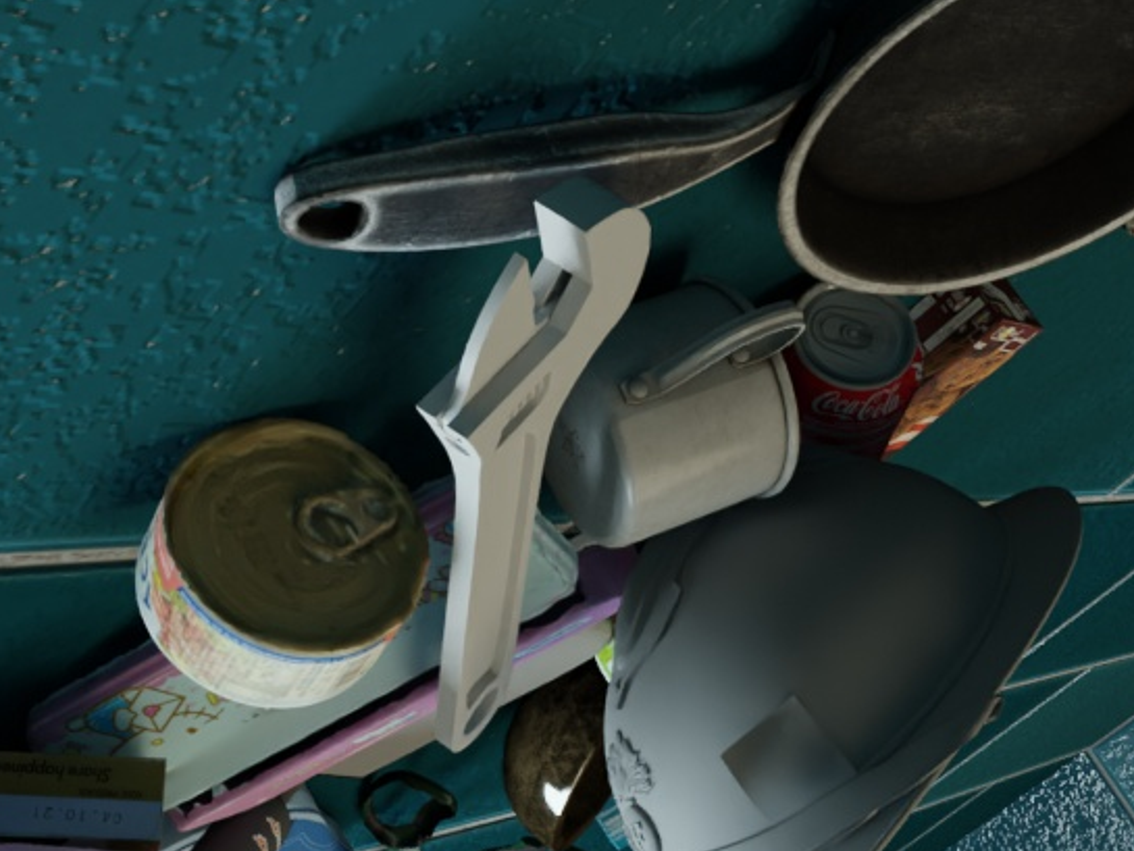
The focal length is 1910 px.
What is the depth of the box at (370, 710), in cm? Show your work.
Endpoints: (162, 807), (627, 552)
Real size ≈ 20.4 cm
Size in the image = √((627 − 162)² + (807 − 552)²) = 530 px
Distance = focal length × real size / size in the image = 1910 × 20.4 / 530 = 73.5 cm
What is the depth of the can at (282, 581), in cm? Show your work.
Endpoints: (136, 563), (430, 563)
Real size ≈ 9.4 cm
Size in the image = 430 − 136 = 294 px
Distance = focal length × real size / size in the image = 1910 × 9.4 / 294 = 61.1 cm
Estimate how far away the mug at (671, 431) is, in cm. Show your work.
Endpoints: (674, 289), (674, 528)
Real size ≈ 8.3 cm
Size in the image = 528 − 289 = 239 px
Distance = focal length × real size / size in the image = 1910 × 8.3 / 239 = 66.3 cm
